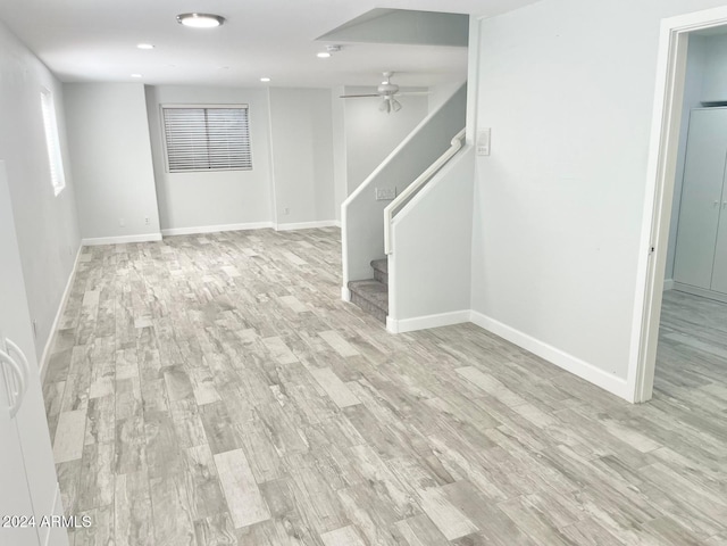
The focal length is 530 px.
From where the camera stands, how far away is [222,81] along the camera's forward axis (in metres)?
7.86

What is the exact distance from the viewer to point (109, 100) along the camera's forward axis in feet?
26.0

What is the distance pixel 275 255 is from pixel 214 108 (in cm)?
319

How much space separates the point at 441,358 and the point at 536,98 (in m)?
1.91

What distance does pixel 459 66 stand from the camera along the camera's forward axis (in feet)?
21.7

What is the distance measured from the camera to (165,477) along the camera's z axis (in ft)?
8.11

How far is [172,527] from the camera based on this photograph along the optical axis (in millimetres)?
2141

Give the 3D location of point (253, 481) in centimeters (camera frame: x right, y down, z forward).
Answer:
(-50, 96, 243)

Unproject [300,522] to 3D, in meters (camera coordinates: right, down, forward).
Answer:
(-0.26, 1.02, 2.16)

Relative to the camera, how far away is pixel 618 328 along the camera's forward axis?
10.4ft

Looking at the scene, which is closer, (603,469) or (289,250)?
(603,469)

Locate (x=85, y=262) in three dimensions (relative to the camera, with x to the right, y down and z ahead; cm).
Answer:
(-372, -14, 710)

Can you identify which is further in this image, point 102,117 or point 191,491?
point 102,117

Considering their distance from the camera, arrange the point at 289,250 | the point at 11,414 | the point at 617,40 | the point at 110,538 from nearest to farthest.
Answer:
the point at 11,414 → the point at 110,538 → the point at 617,40 → the point at 289,250

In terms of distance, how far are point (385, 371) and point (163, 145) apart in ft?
22.2

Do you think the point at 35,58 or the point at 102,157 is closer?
the point at 35,58

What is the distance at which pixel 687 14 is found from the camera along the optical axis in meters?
2.56

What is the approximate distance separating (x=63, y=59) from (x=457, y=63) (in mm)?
4345

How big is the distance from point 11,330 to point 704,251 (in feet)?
18.5

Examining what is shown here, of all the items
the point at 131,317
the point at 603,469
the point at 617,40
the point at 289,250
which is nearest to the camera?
the point at 603,469

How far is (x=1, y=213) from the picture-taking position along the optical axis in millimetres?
1504

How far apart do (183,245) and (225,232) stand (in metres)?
1.09

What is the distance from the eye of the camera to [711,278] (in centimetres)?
509
